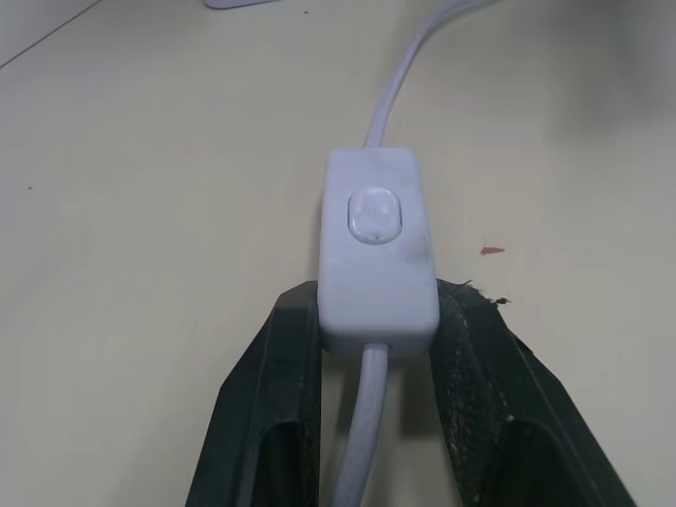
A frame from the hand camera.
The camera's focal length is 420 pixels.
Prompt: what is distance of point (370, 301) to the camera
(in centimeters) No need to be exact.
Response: Maybe 8 centimeters.

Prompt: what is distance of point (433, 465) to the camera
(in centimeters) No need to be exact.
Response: Maybe 9 centimeters.

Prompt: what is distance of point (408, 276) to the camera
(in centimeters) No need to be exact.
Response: Maybe 8 centimeters.

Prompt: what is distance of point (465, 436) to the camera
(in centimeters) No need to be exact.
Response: Maybe 7 centimeters.

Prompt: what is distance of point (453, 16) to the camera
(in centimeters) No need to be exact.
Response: Maybe 19 centimeters.

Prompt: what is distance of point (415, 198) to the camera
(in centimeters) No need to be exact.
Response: Maybe 9 centimeters.

